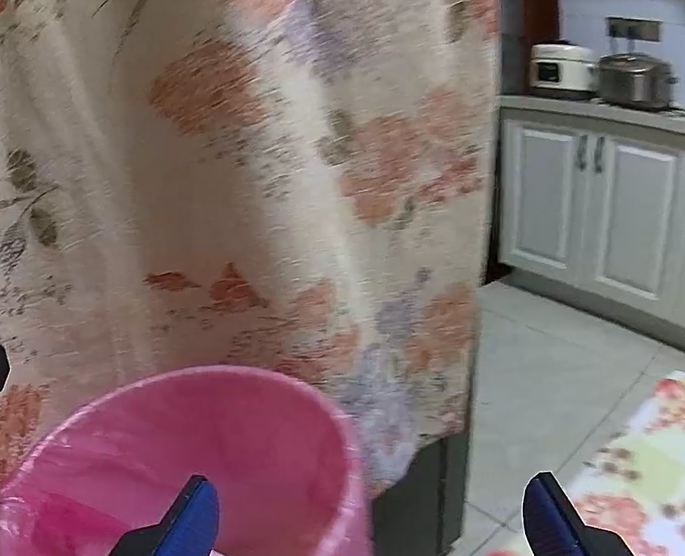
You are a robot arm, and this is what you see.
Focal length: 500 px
### In this picture, how far from the camera is the spot at (523, 132)? (in m) Leave out the unit.
1.73

### Which of these two is further from the camera: the spot at (120, 237), the spot at (544, 392)?
spot at (544, 392)

### Depth of the spot at (609, 294) from the viewer? (in m) Leave out the unit.
1.64

